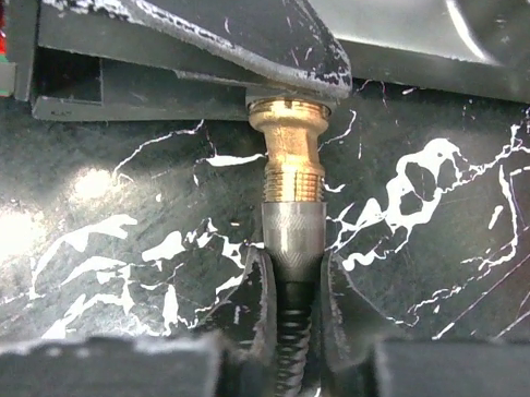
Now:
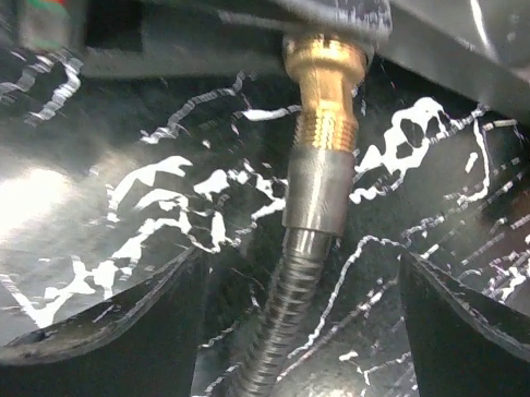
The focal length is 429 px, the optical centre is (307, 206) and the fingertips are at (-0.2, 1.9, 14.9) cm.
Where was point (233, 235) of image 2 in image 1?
[192, 315]
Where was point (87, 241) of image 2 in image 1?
out of view
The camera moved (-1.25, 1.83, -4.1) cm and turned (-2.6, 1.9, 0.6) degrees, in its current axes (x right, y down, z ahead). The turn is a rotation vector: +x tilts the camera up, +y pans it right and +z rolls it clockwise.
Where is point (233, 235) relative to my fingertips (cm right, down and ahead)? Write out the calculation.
In image 1: (192, 315)
Lens distortion: small
With the camera's turn undone = (192, 315) rotated by (2.6, -1.9, -0.6) degrees = (179, 297)
Disparity in y = 297 - 235 = 62 px
Pixels from centre = 297 - 206 = 91 px
Depth = (focal length * move down - pixels from centre * move ahead) / disparity = (429 * 1.83 - 91 * (-4.1)) / 62 = (785.07 - (-373.1)) / 62 = 1158.17 / 62 = 18.7 cm
Right of the camera = (x - centre x) * depth / focal length = (233 - 307) * 18.7 / 429 = -3.2 cm
Down from the camera = (y - centre y) * depth / focal length = (235 - 206) * 18.7 / 429 = 1.3 cm
Offset = (right, down, depth) - fingertips = (-3.2, 1.3, 18.7) - (-0.2, 1.9, 14.9) = (-3.0, -0.6, 3.8) cm
Between the fingers? no
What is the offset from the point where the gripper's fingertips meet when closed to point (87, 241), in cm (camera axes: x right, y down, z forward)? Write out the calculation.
In image 1: out of view, so can't triangulate
Estimated depth ≈ 17.3 cm
Right of the camera = (x - centre x) * depth / focal length = (87 - 307) * 17.3 / 429 = -8.9 cm
Down from the camera = (y - centre y) * depth / focal length = (241 - 206) * 17.3 / 429 = 1.4 cm
Offset = (right, down, depth) - fingertips = (-8.9, 1.4, 17.3) - (-0.2, 1.9, 14.9) = (-8.7, -0.5, 2.4) cm
Between the fingers? no
